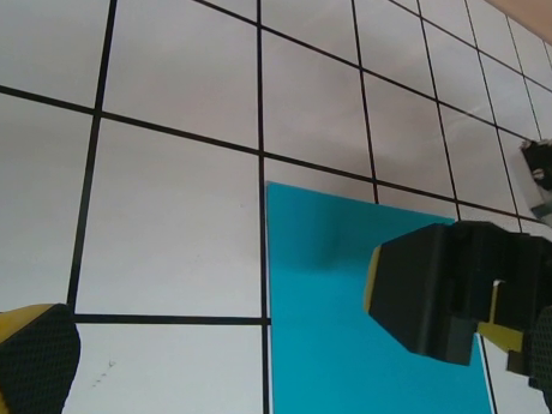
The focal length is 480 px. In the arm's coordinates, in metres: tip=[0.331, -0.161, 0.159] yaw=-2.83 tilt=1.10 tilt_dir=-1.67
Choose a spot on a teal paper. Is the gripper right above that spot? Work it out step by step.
Teal paper: pixel (345, 379)
Spot straight below the gripper: (84, 368)
Gap right in the picture ≈ 0.146 m
Gap up in the picture ≈ 0.001 m
Picture right, in the arm's axes = (cos(yaw), sin(yaw)) = (cos(-2.83), sin(-2.83)) = (-0.952, -0.307)
Picture up, in the arm's axes = (-sin(yaw), cos(yaw)) = (0.307, -0.952)
Move = gap right · picture right + gap up · picture up = 0.146 · (-0.952, -0.307) + 0.001 · (0.307, -0.952) = (-0.139, -0.046) m
Goal = tip + move = (0.331, -0.161) + (-0.139, -0.046) = (0.192, -0.207) m
Distance to move = √((-0.139)² + (-0.046)²) = 0.146 m
Lined up (within 0.02 m)? 0.146 ≥ 0.02, so no
